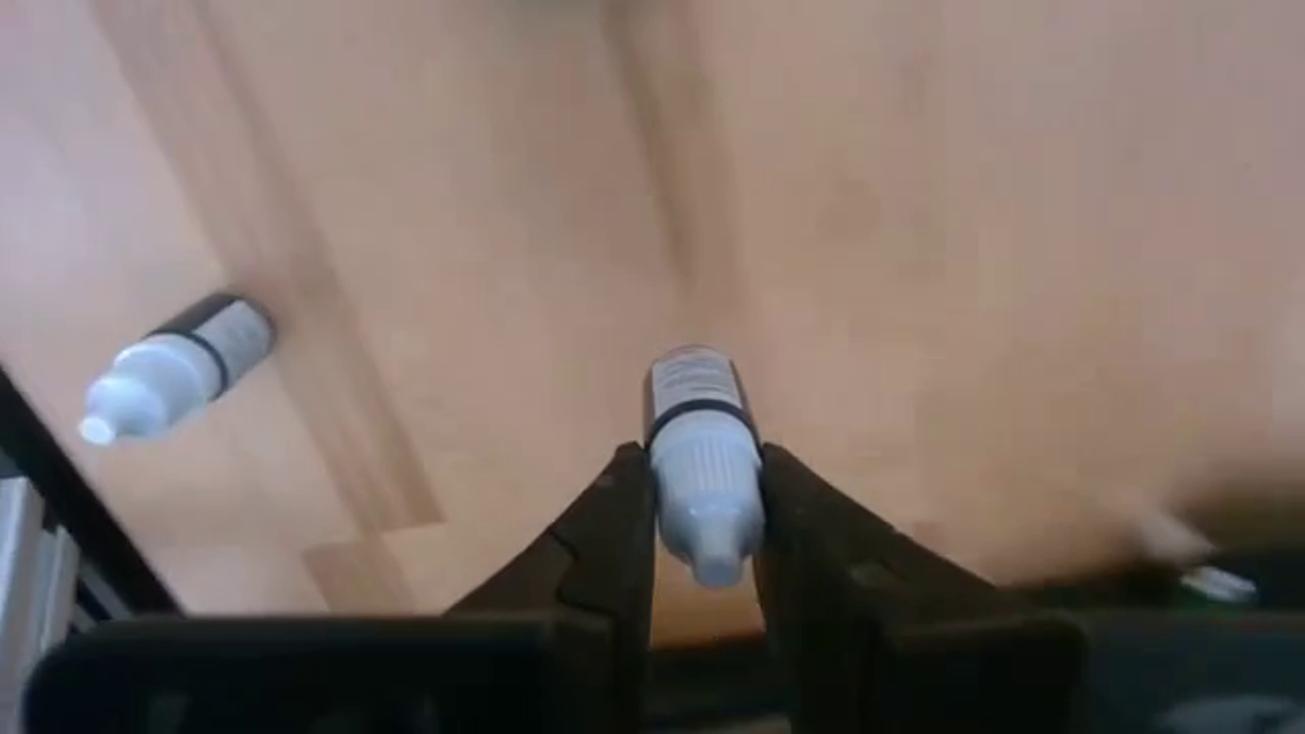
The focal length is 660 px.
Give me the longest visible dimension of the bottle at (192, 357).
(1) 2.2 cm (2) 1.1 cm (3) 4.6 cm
3
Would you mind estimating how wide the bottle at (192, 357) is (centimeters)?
1.9 cm
